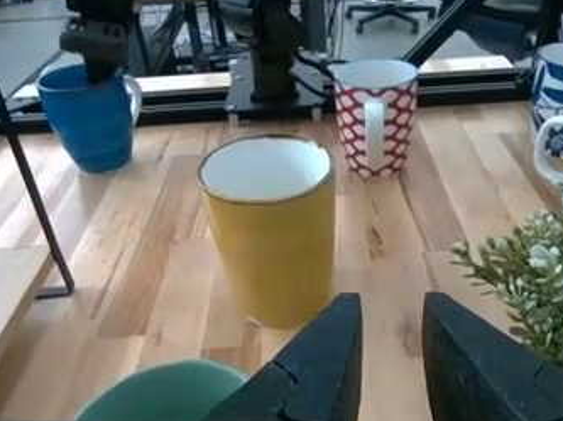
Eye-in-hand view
Prompt: I need the width of the yellow-patterned mug at (264, 173).
A: 15.1 cm B: 4.5 cm C: 8.3 cm
Response: C

Prompt: How distant is the yellow-patterned mug at (264, 173) from the handle at (372, 107)?
A: 16.5 cm B: 26.4 cm C: 6.4 cm D: 10.3 cm
Response: A

Prompt: Where along the depth axis is the handle at (372, 107), counting from the camera?
A: 168.4 cm B: 50.8 cm C: 306.7 cm D: 92.5 cm
Response: B

Prompt: How much does the yellow-patterned mug at (264, 173) measure along its longest side?
A: 8.9 cm B: 14.0 cm
Response: B

Prompt: What's the camera's distance to the yellow-patterned mug at (264, 173)?
A: 38.4 cm B: 18.5 cm C: 8.9 cm D: 4.3 cm
Response: A

Prompt: Depth of the teal mug at (163, 401) from the viewer?
A: 37.6 cm B: 25.8 cm
Response: B

